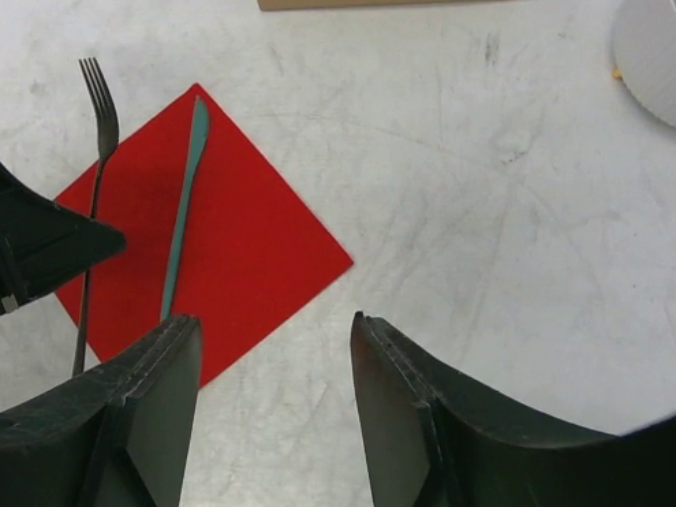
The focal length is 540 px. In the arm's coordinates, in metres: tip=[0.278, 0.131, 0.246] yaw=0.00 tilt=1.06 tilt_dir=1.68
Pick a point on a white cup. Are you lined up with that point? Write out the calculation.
White cup: at (673, 36)
Where the gripper would land if it went straight down: (338, 339)
Error right in the picture ≈ 0.205 m
Error up in the picture ≈ 0.172 m
Picture right, in the arm's axes = (cos(yaw), sin(yaw)) = (cos(0.00), sin(0.00)) = (1.000, 0.000)
Picture up, in the arm's axes = (-sin(yaw), cos(yaw)) = (0.000, 1.000)
Move = error right * picture right + error up * picture up = 0.205 * (1.000, 0.000) + 0.172 * (0.000, 1.000) = (0.205, 0.172) m
New position = tip + move = (0.278, 0.131) + (0.205, 0.172) = (0.483, 0.303) m
Length of the move = sqrt(0.205^2 + 0.172^2) = 0.268 m
Lined up (within 0.02 m)? 0.268 >= 0.02, so no
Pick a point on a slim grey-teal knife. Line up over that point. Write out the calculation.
Slim grey-teal knife: at (180, 213)
Where the gripper would land if it went straight down: (338, 339)
Error right in the picture ≈ -0.122 m
Error up in the picture ≈ 0.098 m
Picture right, in the arm's axes = (cos(yaw), sin(yaw)) = (cos(0.00), sin(0.00)) = (1.000, 0.000)
Picture up, in the arm's axes = (-sin(yaw), cos(yaw)) = (0.000, 1.000)
Move = error right * picture right + error up * picture up = -0.122 * (1.000, 0.000) + 0.098 * (0.000, 1.000) = (-0.122, 0.098) m
New position = tip + move = (0.278, 0.131) + (-0.122, 0.098) = (0.156, 0.229) m
Length of the move = sqrt((-0.122)^2 + 0.098^2) = 0.156 m
Lined up before the move (within 0.02 m)? 0.156 >= 0.02, so no
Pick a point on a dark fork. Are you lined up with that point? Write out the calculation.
Dark fork: at (107, 137)
Where the gripper would land if it went straight down: (338, 339)
Error right in the picture ≈ -0.190 m
Error up in the picture ≈ 0.168 m
Picture right, in the arm's axes = (cos(yaw), sin(yaw)) = (cos(0.00), sin(0.00)) = (1.000, 0.000)
Picture up, in the arm's axes = (-sin(yaw), cos(yaw)) = (0.000, 1.000)
Move = error right * picture right + error up * picture up = -0.190 * (1.000, 0.000) + 0.168 * (0.000, 1.000) = (-0.190, 0.168) m
New position = tip + move = (0.278, 0.131) + (-0.190, 0.168) = (0.088, 0.299) m
Length of the move = sqrt((-0.190)^2 + 0.168^2) = 0.254 m
Lined up (within 0.02 m)? 0.254 >= 0.02, so no
